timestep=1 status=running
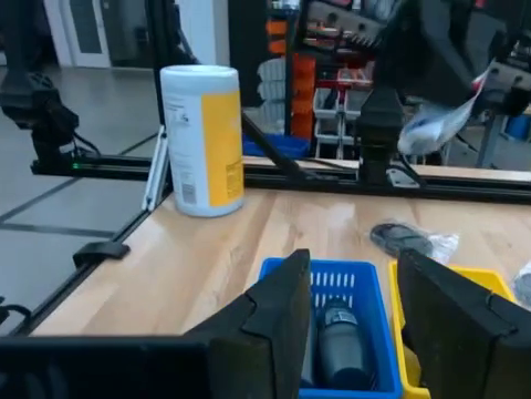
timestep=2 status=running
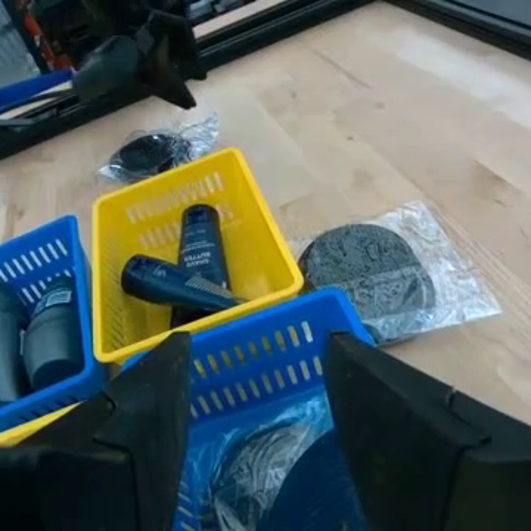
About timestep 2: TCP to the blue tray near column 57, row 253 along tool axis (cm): 23.9
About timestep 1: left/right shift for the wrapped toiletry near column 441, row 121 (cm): 5.9 right
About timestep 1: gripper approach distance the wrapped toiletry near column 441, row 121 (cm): 11.3
